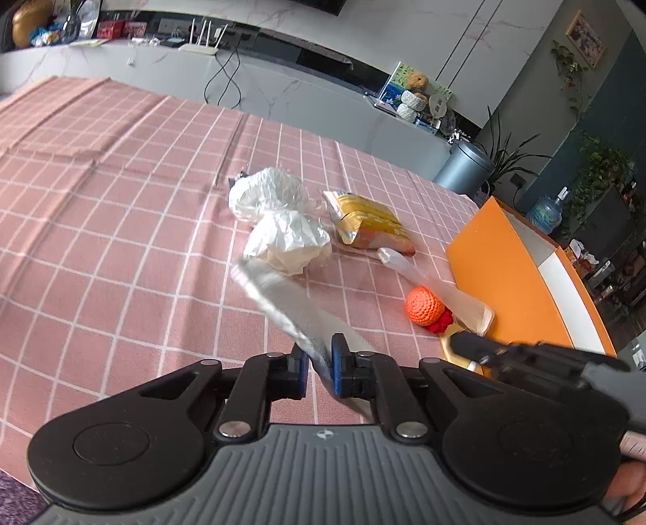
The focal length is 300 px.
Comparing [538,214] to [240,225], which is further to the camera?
[538,214]

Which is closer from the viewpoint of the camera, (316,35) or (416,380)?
(416,380)

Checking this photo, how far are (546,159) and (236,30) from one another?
2398 mm

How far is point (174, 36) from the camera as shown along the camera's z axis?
3.656 ft

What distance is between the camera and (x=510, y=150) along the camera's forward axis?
1791 millimetres

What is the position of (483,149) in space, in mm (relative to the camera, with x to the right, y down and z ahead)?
(1104, -850, 1782)

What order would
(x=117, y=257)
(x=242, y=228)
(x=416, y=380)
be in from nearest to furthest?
(x=416, y=380)
(x=117, y=257)
(x=242, y=228)

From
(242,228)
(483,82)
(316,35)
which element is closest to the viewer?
(242,228)

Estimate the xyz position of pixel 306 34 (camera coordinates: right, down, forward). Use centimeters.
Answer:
(-10.6, -127.2, 125.6)

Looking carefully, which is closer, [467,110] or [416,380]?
[416,380]

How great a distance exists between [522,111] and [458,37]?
0.737m

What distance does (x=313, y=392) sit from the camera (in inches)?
8.44

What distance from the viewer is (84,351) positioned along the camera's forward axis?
157 millimetres

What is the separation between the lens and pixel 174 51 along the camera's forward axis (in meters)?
1.031

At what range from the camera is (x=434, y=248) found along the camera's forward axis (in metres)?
0.428

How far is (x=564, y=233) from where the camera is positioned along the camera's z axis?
213.6cm

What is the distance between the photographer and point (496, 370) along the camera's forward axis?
0.486 feet

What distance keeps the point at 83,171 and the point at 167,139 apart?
134mm

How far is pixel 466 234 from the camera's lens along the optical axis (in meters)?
0.395

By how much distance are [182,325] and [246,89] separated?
142.9 cm

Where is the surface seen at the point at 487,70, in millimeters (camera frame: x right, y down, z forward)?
(1012, -1255, 1378)

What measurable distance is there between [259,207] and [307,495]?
0.259 metres

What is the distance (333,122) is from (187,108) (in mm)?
1140
